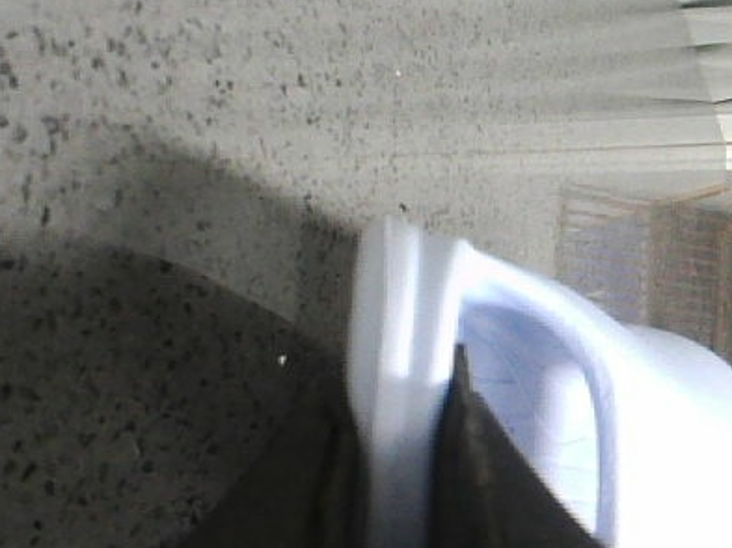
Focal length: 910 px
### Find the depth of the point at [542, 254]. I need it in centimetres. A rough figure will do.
38

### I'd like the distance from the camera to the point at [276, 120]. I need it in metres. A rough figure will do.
0.19

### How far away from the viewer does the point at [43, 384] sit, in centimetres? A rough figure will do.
14

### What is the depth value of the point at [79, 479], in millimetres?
142

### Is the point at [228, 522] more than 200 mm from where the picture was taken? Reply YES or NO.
NO

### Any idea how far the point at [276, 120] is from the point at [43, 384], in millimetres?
78

